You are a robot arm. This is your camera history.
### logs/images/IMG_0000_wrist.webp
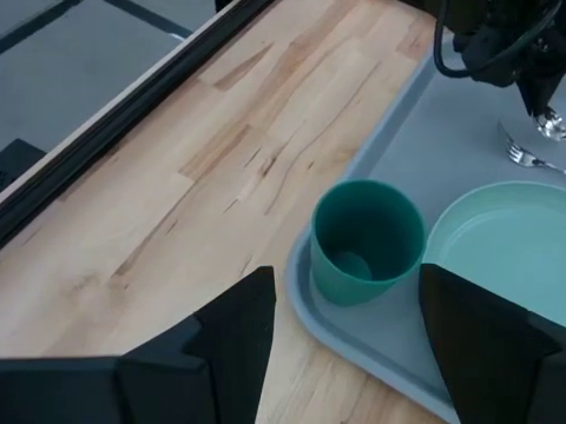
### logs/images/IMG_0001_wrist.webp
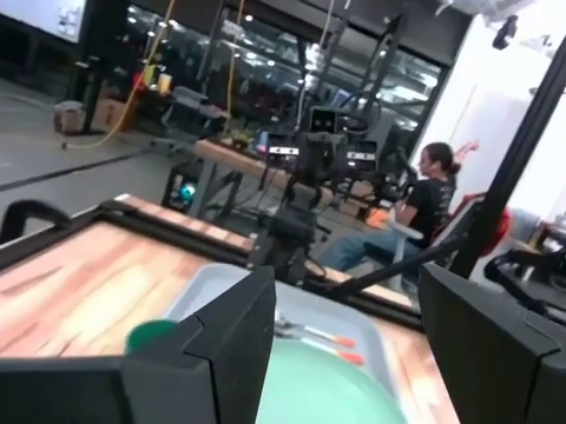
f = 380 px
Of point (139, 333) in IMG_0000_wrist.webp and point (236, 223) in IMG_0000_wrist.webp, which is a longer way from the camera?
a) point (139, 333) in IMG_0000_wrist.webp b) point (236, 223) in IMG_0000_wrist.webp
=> b) point (236, 223) in IMG_0000_wrist.webp
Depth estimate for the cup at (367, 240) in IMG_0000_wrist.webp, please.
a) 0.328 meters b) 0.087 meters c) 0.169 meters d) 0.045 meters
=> a) 0.328 meters
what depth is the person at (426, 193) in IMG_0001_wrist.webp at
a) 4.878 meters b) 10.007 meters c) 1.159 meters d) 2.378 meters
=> d) 2.378 meters
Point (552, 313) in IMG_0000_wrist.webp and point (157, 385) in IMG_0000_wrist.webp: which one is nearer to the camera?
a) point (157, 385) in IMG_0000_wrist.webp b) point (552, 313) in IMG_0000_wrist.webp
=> a) point (157, 385) in IMG_0000_wrist.webp
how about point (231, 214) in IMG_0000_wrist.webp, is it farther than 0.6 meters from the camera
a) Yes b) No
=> b) No
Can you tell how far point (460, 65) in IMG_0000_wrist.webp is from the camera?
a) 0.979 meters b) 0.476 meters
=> b) 0.476 meters
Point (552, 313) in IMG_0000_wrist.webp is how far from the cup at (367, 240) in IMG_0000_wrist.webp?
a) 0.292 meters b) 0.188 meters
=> b) 0.188 meters
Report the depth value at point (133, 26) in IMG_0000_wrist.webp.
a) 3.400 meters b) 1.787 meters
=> b) 1.787 meters
